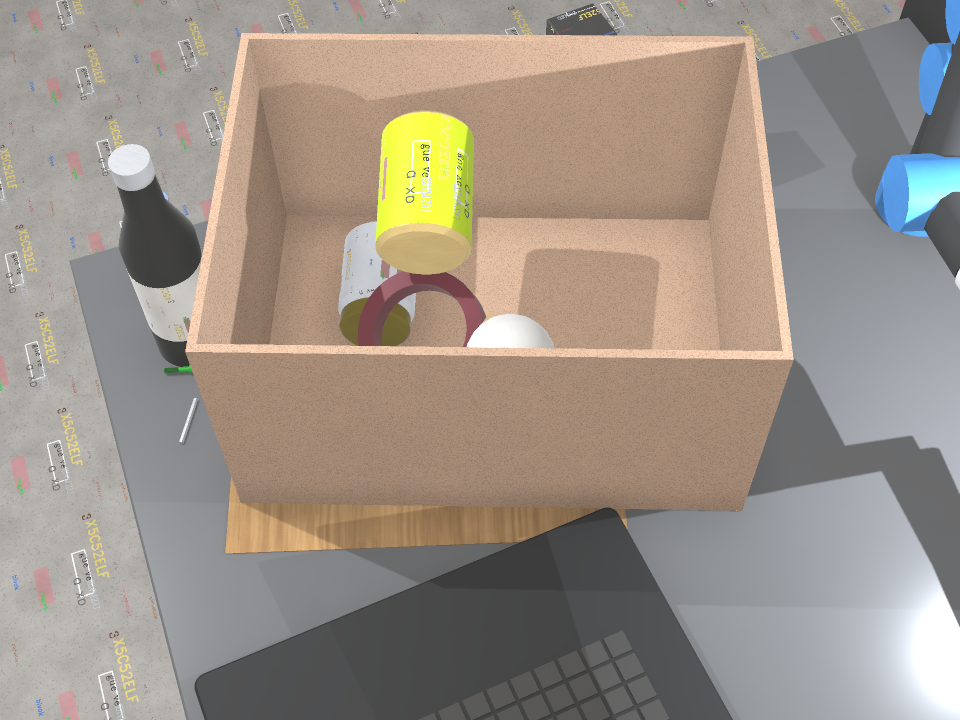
(1) Along its longest axis, how long is the can at (425,193)? Reply in plain English.
Solution: That's around 12.6 centimeters.
(2) I need the width of the can at (425,193). Reply in plain English.
Solution: Close to 7.2 centimeters.
(3) what is distance of the can at (425,193) to the camera
Reply in plain English.
Solution: Close to 99.0 centimeters.
(4) what is distance of the bottle at (157,251) to the camera
Reply in plain English.
Solution: It's roughly 100.0 centimeters from the lens.
